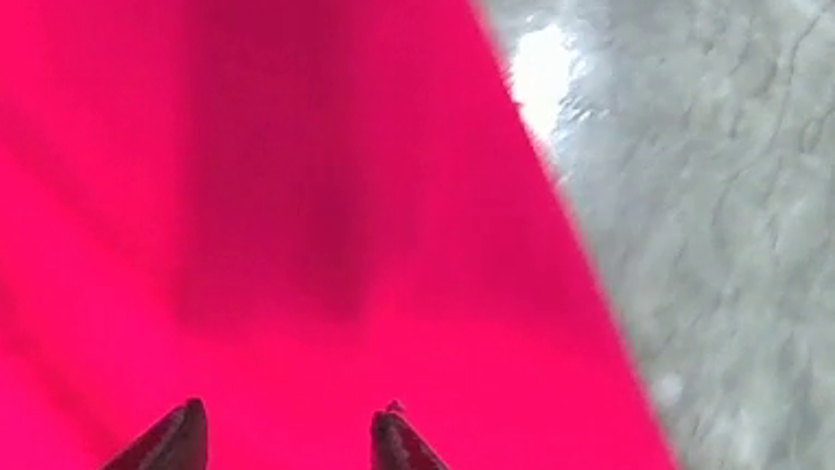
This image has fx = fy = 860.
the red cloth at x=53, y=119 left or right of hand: left
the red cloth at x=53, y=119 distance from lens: 151mm
